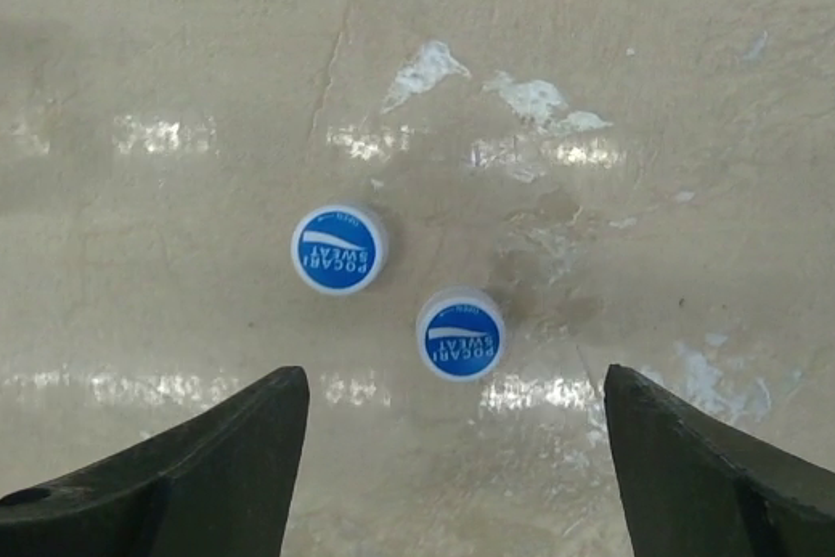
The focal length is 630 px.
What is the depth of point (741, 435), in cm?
10.1
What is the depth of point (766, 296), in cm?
22.2
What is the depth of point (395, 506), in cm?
23.2
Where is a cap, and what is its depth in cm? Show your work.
Location: (460, 326)
Opposite edges: (460, 286), (460, 381)
Size in pixels = 381 - 286 = 95 px
Real size: about 3.1 cm
Distance from the camera = focal length * real size / size in pixels = 630 * 3.1 / 95 = 20.6 cm
